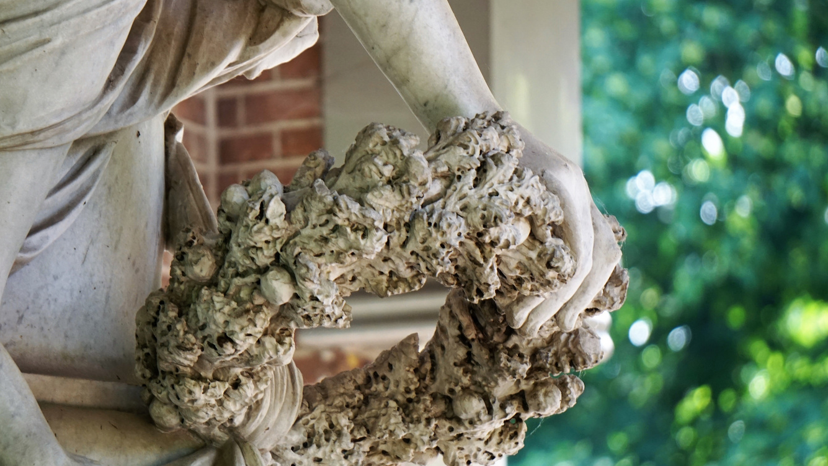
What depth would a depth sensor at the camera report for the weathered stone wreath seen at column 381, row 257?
6.2 feet
